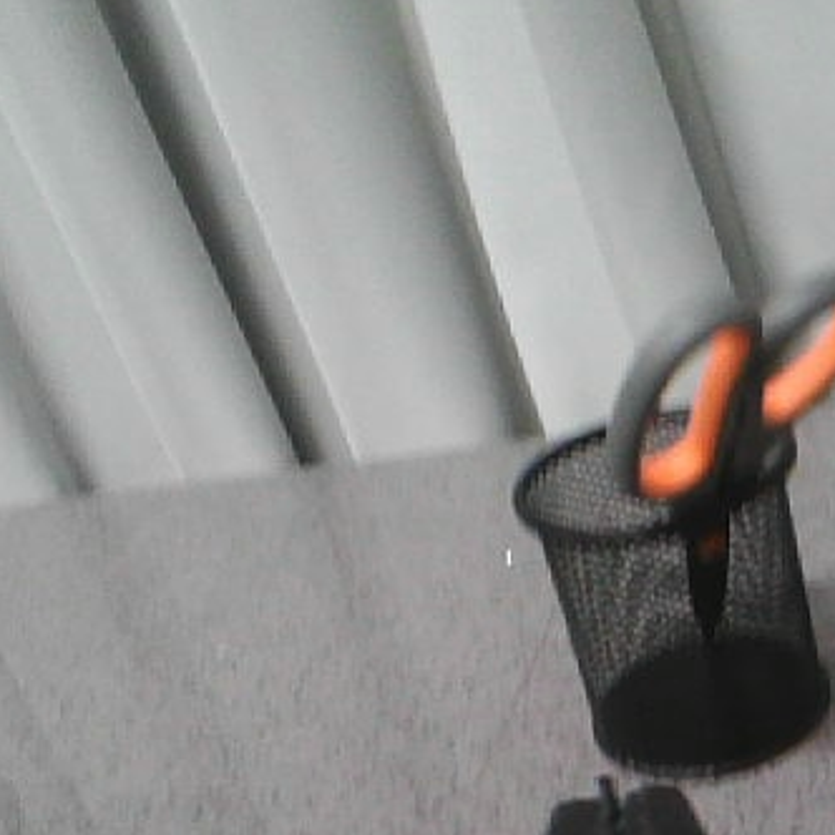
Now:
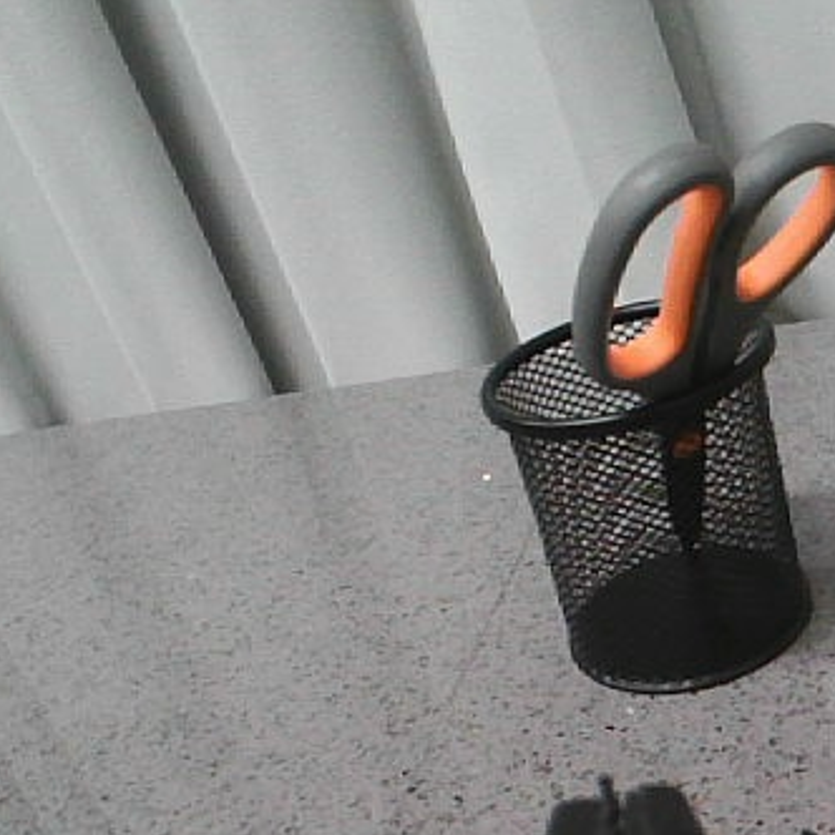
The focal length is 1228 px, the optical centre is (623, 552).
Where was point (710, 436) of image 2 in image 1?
[733, 536]
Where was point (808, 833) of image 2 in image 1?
out of view
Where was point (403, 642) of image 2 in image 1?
[430, 722]
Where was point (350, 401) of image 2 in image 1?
[376, 478]
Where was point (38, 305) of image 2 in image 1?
[73, 378]
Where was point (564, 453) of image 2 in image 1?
[593, 552]
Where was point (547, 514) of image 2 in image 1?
[575, 608]
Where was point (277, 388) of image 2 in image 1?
[299, 451]
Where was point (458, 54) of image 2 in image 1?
[488, 149]
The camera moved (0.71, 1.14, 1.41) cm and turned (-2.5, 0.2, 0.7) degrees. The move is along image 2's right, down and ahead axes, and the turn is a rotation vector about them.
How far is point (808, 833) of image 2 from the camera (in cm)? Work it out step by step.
In image 1: out of view, so can't triangulate
Estimated depth ≈ 31.4 cm
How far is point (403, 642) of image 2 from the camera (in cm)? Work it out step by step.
In image 1: (430, 722)
Lens distortion: small
Without the rotation = (430, 722) rotated by (2.5, -0.2, -0.7) degrees = (428, 670)
Parallax in y = 670 − 642 = 28 px
Pixels from centre = 670 − 552 = 118 px
Depth = (focal length × move down − pixels from centre × move ahead) / parallax = (1228 × 1.14 − 118 × 1.41) / 28 = (1399.92 − 166.38) / 28 = 1233.54 / 28 = 44.1 cm
